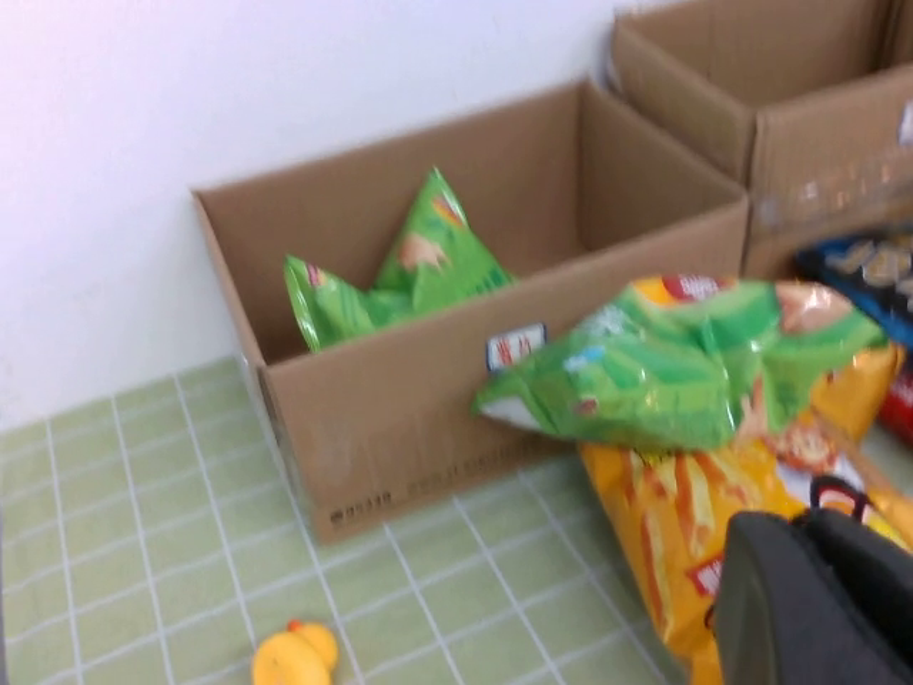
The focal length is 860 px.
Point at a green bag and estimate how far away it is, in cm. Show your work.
Position in the image: (435, 267)
Edges: (299, 329), (468, 228)
Span in pixels = sqrt((468 - 299)^2 + (329 - 228)^2) = 197 px
Real span: about 14.6 cm
Depth = focal length * real span / span in pixels = 860 * 14.6 / 197 = 63.7 cm
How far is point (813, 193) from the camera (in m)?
0.572
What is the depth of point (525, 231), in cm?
73.1
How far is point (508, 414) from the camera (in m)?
0.471
